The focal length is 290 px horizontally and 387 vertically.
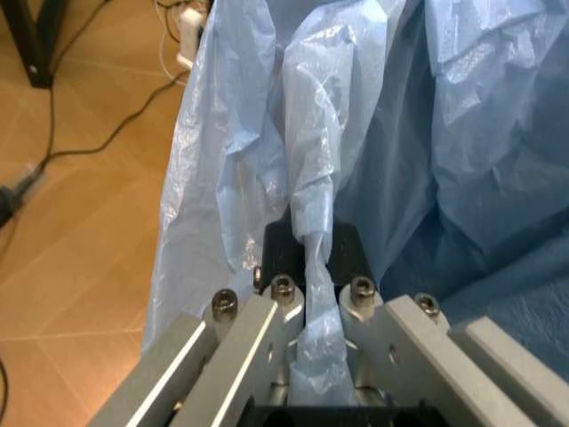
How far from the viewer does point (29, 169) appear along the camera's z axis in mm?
836

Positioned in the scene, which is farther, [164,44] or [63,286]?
[164,44]

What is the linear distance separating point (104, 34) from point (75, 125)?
39.4 centimetres

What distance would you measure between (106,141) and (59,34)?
450mm

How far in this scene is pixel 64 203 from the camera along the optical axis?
82.3 centimetres

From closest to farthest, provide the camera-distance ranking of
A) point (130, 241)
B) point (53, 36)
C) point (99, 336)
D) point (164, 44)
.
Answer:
point (99, 336), point (130, 241), point (53, 36), point (164, 44)

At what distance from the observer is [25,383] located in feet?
2.07

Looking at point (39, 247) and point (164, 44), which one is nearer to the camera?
point (39, 247)

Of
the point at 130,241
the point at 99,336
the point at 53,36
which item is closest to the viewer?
the point at 99,336

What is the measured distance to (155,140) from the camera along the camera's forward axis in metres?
1.00

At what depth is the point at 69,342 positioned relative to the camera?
2.244ft

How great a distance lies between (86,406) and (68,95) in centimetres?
77.8

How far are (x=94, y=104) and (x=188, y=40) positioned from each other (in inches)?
15.31

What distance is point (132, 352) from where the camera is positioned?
70.8 cm

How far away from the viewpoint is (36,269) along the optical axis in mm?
733

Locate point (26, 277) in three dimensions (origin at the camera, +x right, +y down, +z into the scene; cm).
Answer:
(-64.2, 11.1, 71.8)

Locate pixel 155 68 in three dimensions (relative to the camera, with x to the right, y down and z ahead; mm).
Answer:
(-510, -447, 1150)

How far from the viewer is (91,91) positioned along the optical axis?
1015 mm

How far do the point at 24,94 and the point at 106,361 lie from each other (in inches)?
29.36

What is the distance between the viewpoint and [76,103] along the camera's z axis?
97.6 centimetres

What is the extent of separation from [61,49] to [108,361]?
90.7 centimetres

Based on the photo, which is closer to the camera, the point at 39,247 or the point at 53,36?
the point at 39,247

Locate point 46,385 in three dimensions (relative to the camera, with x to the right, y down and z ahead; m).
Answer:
(-0.525, 0.280, 0.639)
